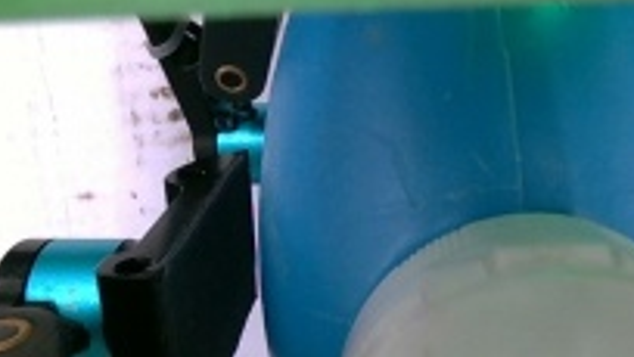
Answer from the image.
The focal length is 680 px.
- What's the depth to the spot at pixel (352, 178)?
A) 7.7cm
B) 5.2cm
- A
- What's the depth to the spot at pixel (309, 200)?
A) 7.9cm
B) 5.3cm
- A
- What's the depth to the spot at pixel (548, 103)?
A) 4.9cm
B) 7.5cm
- B
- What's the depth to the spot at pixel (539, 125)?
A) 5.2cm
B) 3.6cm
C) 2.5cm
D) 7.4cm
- D
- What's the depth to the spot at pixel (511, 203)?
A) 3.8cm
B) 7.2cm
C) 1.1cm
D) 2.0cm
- B
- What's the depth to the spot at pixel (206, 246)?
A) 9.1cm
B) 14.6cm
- A
